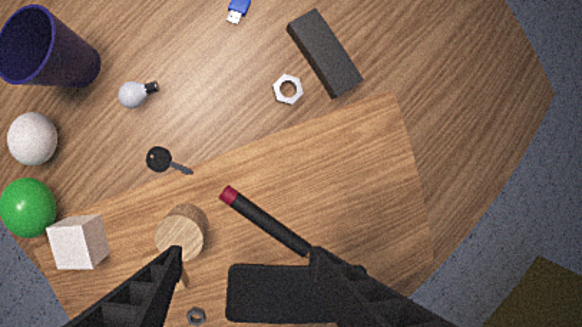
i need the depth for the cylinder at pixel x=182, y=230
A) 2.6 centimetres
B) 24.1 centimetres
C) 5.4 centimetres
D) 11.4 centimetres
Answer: B)
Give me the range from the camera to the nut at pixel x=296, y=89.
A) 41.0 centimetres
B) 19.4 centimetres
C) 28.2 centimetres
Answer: C)
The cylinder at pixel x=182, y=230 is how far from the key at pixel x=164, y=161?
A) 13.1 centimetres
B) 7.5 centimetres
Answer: B)
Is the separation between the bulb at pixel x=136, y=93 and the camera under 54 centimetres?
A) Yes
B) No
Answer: A)
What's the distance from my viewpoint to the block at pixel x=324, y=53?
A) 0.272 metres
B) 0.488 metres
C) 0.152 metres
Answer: A)
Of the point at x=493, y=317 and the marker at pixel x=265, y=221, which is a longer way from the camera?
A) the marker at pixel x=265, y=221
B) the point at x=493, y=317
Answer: B)
